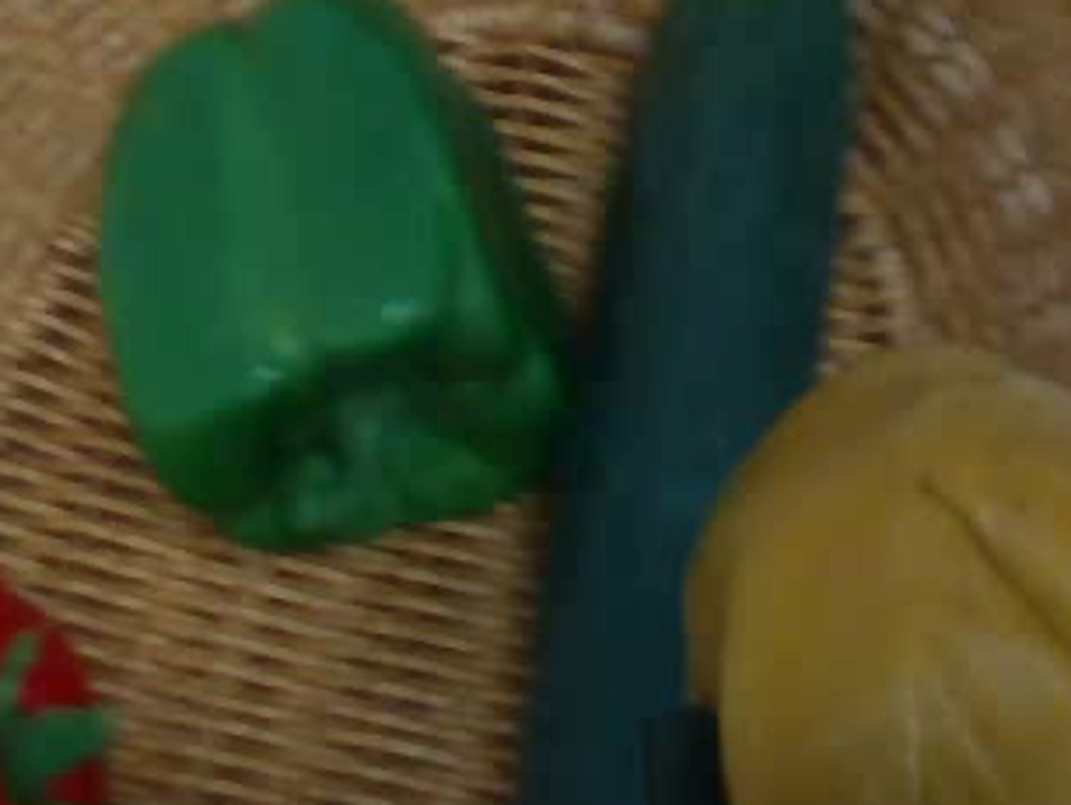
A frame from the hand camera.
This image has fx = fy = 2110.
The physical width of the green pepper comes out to seven centimetres.
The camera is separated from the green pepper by thirty-one centimetres.
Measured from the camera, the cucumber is thirty-two centimetres away.
